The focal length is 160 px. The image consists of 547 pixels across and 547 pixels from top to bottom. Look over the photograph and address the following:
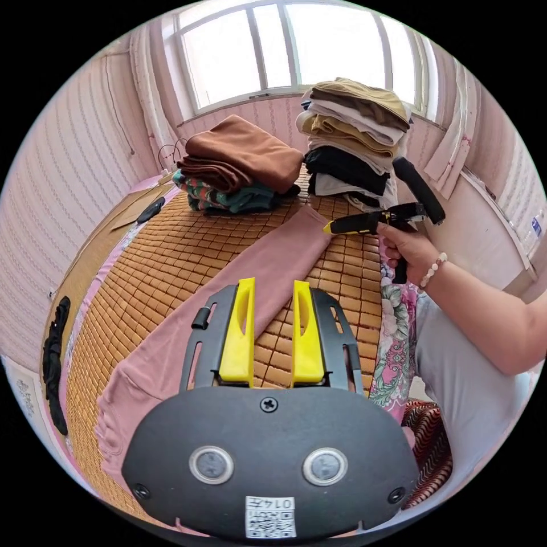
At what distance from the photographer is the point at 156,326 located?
0.292 m

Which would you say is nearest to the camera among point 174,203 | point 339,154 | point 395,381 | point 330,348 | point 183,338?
point 330,348

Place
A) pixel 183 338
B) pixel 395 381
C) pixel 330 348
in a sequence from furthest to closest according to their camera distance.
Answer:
pixel 183 338 → pixel 395 381 → pixel 330 348

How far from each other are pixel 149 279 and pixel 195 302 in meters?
0.200

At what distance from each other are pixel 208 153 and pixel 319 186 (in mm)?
326

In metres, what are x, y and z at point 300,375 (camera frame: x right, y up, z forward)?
(0.011, -0.041, 0.061)

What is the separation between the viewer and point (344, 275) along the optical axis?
300mm

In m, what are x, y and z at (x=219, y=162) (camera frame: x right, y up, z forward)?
(-0.127, 0.265, 0.297)

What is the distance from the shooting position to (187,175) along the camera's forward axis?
34.7 centimetres

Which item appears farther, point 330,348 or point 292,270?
point 292,270

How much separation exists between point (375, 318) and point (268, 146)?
51.5cm

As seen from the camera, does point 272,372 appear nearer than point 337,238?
Yes

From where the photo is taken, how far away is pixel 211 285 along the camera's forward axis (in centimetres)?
32.5

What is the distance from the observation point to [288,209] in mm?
432

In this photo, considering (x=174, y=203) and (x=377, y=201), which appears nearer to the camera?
(x=377, y=201)

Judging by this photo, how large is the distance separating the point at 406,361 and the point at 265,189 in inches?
19.51

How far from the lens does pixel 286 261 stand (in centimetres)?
33.4

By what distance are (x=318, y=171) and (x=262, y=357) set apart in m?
0.493

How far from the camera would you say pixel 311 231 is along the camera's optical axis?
0.370 metres

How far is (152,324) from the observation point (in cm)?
29.5

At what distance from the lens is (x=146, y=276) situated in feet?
1.232

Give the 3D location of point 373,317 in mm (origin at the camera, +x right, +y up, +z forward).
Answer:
(174, -67, 248)

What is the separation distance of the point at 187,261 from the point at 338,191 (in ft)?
1.509
